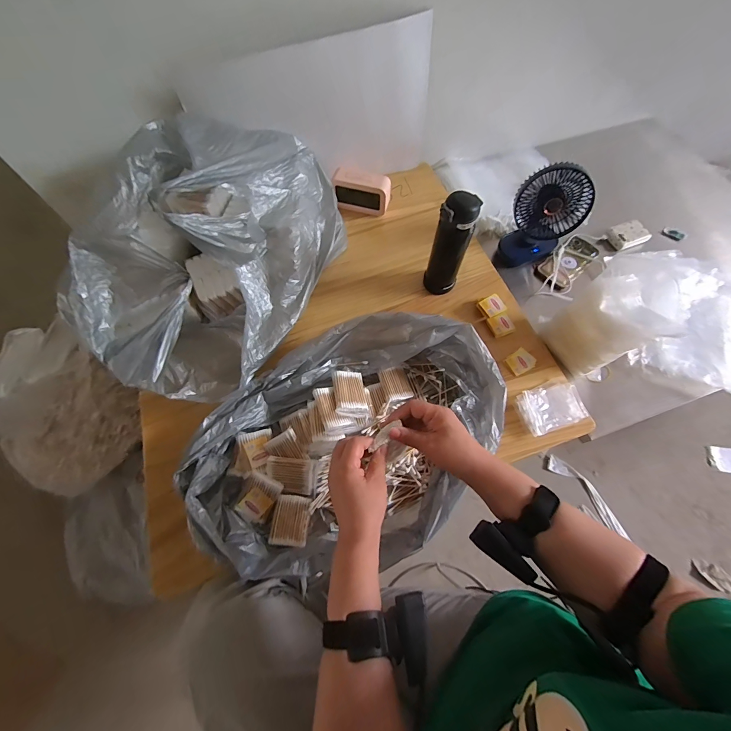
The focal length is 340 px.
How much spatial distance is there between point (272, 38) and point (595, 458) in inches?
52.72

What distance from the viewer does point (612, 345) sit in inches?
21.64

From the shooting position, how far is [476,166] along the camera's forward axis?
0.921 meters

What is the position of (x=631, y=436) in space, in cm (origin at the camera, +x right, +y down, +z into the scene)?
(84.2, 22.4, 106.5)

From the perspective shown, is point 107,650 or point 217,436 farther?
point 107,650

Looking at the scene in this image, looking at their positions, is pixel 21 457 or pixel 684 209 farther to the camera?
pixel 684 209

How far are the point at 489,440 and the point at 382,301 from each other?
14.62 inches

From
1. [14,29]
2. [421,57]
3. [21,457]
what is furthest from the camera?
[21,457]

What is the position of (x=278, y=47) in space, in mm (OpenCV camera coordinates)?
(-159, -585, 617)

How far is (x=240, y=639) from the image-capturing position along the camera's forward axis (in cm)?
39.1

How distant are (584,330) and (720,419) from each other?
917 millimetres

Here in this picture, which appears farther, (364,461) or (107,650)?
(107,650)

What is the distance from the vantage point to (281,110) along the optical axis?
2.256 feet

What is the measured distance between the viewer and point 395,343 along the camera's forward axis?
1.953ft

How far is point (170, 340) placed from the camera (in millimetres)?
565

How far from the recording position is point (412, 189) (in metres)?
0.864

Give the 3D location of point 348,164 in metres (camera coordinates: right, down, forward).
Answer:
(-0.042, -0.482, 0.804)

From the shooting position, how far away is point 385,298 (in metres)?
0.746

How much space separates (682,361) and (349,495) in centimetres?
75.0

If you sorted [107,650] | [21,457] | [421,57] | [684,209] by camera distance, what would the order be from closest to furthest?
1. [421,57]
2. [21,457]
3. [107,650]
4. [684,209]

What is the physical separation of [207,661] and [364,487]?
266 mm

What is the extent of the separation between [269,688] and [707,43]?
4.750ft

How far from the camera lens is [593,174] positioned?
1.144 meters
